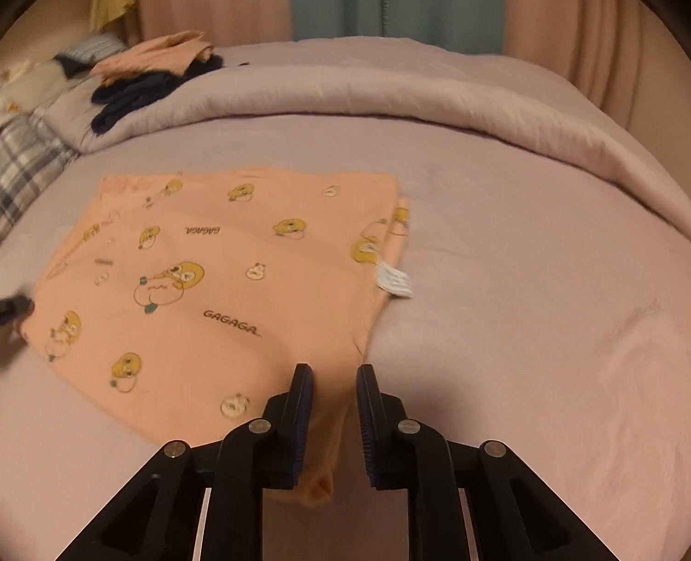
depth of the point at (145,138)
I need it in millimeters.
325 mm.

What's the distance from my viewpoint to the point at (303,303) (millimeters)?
138 mm.

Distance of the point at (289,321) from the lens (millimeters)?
132 mm.

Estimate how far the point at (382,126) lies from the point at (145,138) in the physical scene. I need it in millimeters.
363 mm.

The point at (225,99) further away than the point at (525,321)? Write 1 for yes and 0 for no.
1

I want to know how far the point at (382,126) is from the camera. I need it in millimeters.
284 mm.

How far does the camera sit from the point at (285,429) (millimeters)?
71 mm.

